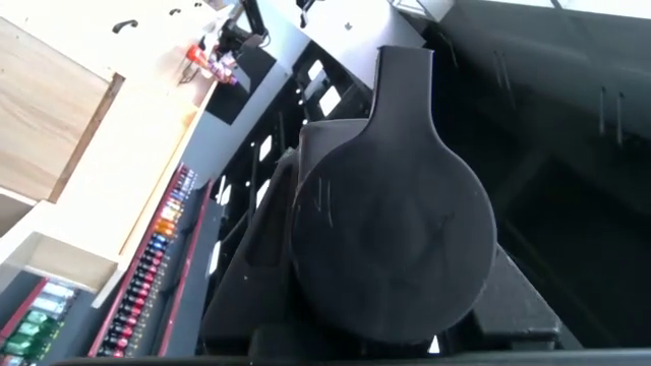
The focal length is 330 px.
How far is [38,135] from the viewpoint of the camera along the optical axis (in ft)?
1.763

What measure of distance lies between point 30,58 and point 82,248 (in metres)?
0.370

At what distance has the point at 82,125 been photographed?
21.38 inches

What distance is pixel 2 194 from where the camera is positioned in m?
0.557

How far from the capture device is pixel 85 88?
518 millimetres

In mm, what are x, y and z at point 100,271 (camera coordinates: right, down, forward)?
(-474, 200, 693)

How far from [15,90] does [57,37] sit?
112 mm

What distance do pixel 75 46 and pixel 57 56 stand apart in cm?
3.2

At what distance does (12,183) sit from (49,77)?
20.3 cm

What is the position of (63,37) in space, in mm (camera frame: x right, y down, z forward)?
(-384, -210, 484)

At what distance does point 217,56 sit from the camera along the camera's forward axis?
1.384 m

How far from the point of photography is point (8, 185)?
21.81 inches

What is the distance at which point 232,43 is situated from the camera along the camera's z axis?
1.378 meters

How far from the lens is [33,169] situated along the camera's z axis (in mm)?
554

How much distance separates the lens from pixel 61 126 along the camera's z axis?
538 mm

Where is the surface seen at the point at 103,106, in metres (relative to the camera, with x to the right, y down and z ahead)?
(-0.359, -0.119, 0.536)
